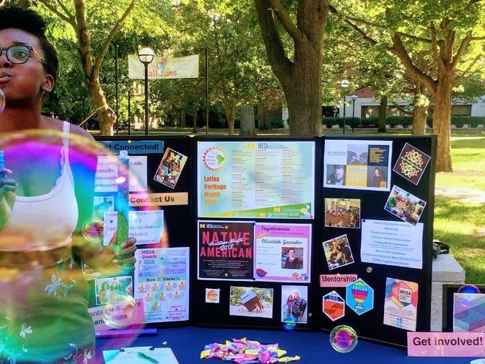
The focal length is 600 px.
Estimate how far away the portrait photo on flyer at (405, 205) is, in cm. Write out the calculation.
Edges: (388, 196), (421, 215)
Real size ≈ 21.7 cm
Size in the image = √((421 − 388)² + (215 − 196)²) = 38 px
Distance from the camera = focal length × real size ÷ size in the image = 600 × 21.7 ÷ 38 = 342.6 cm
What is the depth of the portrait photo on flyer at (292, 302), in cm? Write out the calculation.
Edges: (295, 285), (295, 323)
Real size ≈ 23.8 cm
Size in the image = 323 − 285 = 38 px
Distance from the camera = focal length × real size ÷ size in the image = 600 × 23.8 ÷ 38 = 375.8 cm
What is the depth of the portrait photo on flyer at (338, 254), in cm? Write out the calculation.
Edges: (333, 237), (341, 266)
Real size ≈ 18.2 cm
Size in the image = √((341 − 333)² + (266 − 237)²) = 30 px
Distance from the camera = focal length × real size ÷ size in the image = 600 × 18.2 ÷ 30 = 364.0 cm
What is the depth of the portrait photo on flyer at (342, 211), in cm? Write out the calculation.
Edges: (324, 213), (360, 213)
Real size ≈ 21.7 cm
Size in the image = 360 − 324 = 36 px
Distance from the camera = focal length × real size ÷ size in the image = 600 × 21.7 ÷ 36 = 361.7 cm
